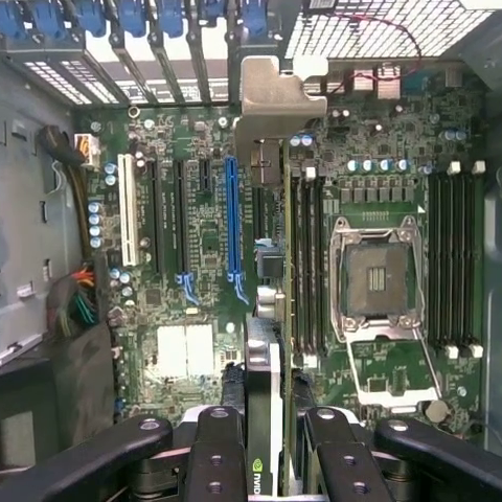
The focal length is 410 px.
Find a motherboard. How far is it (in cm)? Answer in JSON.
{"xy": [377, 199], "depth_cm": 33.2}
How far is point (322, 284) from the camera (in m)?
0.336
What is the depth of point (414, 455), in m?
0.091
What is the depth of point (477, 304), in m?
0.342
